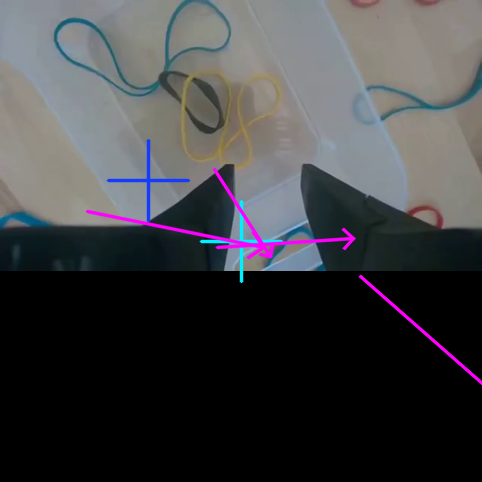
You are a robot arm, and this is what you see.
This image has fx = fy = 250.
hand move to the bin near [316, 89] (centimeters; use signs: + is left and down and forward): (-4.5, -2.3, 8.6)
